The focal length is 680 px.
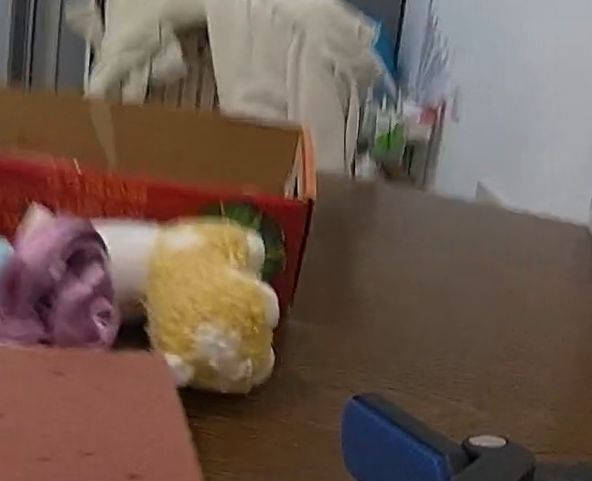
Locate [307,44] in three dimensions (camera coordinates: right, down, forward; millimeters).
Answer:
(30, -344, 1176)

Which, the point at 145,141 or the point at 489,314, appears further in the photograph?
the point at 145,141

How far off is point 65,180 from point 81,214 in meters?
0.02

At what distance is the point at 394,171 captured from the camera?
2.17 metres

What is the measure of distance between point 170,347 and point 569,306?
1.115 feet

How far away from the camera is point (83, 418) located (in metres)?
0.22

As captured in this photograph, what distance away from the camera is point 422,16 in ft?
8.31

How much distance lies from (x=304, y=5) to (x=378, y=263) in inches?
31.99

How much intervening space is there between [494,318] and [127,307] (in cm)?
25.2

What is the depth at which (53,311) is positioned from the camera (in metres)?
0.27

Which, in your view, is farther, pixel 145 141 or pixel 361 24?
pixel 361 24

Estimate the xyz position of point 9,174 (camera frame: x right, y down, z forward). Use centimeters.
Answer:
(-16.1, -3.8, 36.0)

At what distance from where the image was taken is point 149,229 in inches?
13.51

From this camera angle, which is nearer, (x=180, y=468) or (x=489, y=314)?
(x=180, y=468)

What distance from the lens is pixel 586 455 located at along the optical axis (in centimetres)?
31.0

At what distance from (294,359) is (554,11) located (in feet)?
3.74

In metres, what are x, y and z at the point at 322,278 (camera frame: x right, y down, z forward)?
(0.018, 0.025, 0.458)

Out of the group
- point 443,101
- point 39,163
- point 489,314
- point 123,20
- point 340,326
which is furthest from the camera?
point 443,101

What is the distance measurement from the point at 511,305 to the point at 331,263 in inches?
5.36

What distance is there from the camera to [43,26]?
3.92 meters

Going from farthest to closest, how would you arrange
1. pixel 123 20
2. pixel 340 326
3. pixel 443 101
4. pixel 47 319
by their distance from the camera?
pixel 443 101 → pixel 123 20 → pixel 340 326 → pixel 47 319

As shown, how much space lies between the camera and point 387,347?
0.39 m

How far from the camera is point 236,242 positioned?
0.33 meters
